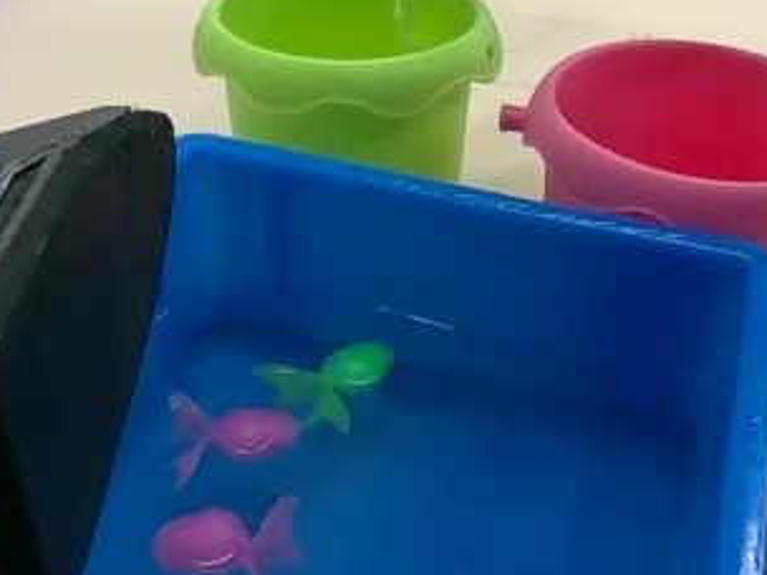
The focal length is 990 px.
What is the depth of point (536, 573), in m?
0.245
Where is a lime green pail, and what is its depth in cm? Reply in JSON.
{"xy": [311, 16], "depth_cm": 39.8}
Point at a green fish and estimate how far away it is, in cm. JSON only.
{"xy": [357, 369], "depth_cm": 30.0}
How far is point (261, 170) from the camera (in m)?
0.297
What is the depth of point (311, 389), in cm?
29.7
